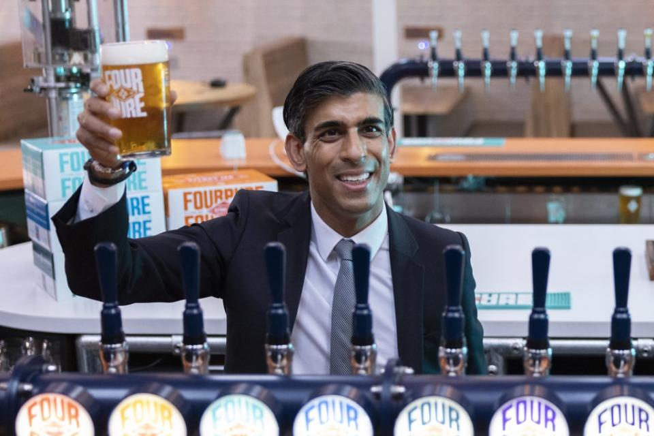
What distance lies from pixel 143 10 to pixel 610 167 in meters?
8.04

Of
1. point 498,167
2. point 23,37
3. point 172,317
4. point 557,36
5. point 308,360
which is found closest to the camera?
point 308,360

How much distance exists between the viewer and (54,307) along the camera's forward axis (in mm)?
3851

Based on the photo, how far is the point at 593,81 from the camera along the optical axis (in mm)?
5807

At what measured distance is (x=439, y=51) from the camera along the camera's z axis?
40.9 feet

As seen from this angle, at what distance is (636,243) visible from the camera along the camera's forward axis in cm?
440

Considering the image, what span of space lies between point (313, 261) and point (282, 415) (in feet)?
3.51

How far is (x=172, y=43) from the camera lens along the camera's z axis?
13.5 meters

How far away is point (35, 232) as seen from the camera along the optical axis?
4.06 meters

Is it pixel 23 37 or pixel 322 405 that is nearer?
pixel 322 405

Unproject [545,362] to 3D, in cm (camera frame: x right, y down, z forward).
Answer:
(25, 17, 183)

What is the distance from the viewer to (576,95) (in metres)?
12.2

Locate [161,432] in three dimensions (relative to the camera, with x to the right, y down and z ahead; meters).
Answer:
(-0.18, 0.23, 1.70)

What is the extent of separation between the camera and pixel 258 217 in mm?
2913

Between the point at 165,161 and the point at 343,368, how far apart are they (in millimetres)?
3950

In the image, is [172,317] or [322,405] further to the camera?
[172,317]

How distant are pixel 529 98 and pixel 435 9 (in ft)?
3.33

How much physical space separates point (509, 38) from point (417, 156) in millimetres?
5730

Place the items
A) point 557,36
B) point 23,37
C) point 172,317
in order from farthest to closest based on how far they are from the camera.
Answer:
point 557,36 > point 23,37 > point 172,317

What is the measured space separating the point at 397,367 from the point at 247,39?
1164cm

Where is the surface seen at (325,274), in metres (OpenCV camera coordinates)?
(0.00, 0.10, 2.74)

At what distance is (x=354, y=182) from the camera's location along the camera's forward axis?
2594 millimetres

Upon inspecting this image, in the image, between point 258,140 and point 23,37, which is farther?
point 258,140
